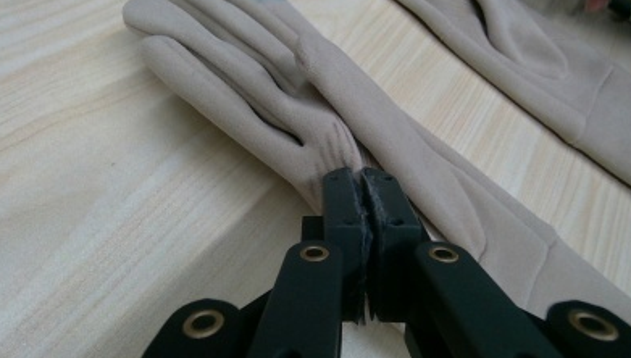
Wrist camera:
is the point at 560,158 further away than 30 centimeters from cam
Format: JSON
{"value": false}

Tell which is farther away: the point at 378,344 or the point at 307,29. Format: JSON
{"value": "point at 307,29"}

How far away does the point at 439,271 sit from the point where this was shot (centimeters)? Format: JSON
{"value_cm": 6.5}

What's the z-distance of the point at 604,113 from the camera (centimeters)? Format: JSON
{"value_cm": 19.9}

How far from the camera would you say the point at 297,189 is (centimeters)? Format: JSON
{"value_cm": 11.6}

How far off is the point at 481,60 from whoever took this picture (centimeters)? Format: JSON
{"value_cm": 19.8}

